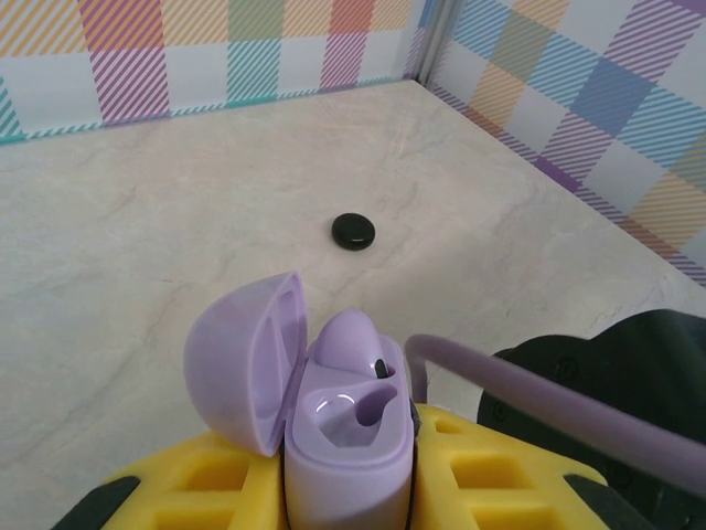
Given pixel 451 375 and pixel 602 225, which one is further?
pixel 602 225

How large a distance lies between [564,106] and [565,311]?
1.329ft

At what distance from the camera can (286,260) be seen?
448mm

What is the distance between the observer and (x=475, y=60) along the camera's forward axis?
804mm

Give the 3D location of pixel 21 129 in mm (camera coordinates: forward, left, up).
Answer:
(497, 377, 158)

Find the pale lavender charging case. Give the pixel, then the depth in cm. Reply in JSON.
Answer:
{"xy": [344, 464], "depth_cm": 5.9}

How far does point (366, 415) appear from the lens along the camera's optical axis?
75 mm

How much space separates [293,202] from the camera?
514 mm

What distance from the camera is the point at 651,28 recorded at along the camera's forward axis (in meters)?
0.595

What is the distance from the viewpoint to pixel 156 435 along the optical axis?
30.8 cm

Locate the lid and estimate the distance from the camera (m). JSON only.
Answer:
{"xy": [237, 366], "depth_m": 0.061}

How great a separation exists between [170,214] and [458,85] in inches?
25.24

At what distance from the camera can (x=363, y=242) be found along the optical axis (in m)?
0.471

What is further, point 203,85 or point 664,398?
point 203,85

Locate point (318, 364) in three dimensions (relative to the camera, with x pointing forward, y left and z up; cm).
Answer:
(8.3, 0.5, -1.9)

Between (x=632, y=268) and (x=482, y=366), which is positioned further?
(x=632, y=268)

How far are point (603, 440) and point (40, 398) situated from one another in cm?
35.2

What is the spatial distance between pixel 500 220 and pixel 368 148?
8.31 inches

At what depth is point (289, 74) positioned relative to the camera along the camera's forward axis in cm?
68.9
